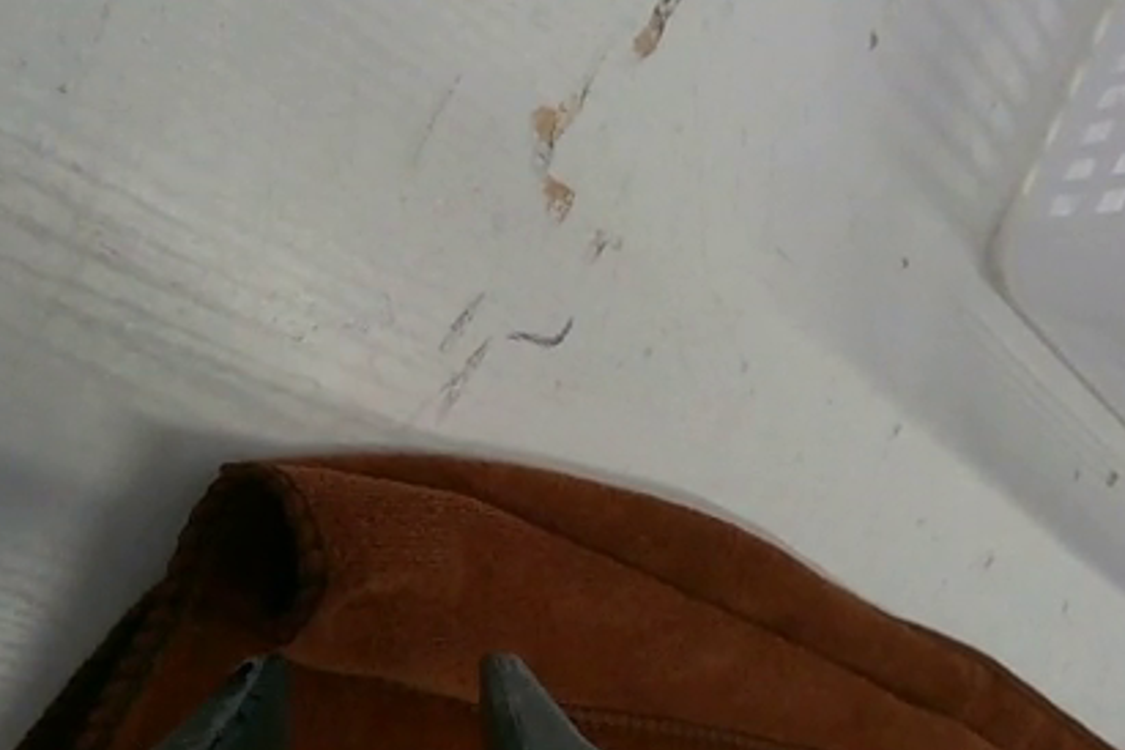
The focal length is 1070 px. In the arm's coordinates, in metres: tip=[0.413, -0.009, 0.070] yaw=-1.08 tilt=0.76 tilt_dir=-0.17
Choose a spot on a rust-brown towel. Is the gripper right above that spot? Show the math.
Rust-brown towel: at (838, 737)
Where the gripper would land: (252, 566)
Error right in the picture ≈ 0.167 m
Error up in the picture ≈ -0.079 m
Picture right, in the arm's axes = (cos(yaw), sin(yaw)) = (cos(-1.08), sin(-1.08)) = (0.471, -0.882)
Picture up, in the arm's axes = (-sin(yaw), cos(yaw)) = (0.882, 0.471)
Move = error right · picture right + error up · picture up = 0.167 · (0.471, -0.882) + (-0.079) · (0.882, 0.471) = (0.009, -0.185) m
Goal = tip + move = (0.413, -0.009) + (0.009, -0.185) = (0.422, -0.194) m
Distance to move = √(0.009² + (-0.185)²) = 0.185 m
Lined up (within 0.02 m)? 0.185 ≥ 0.02, so no
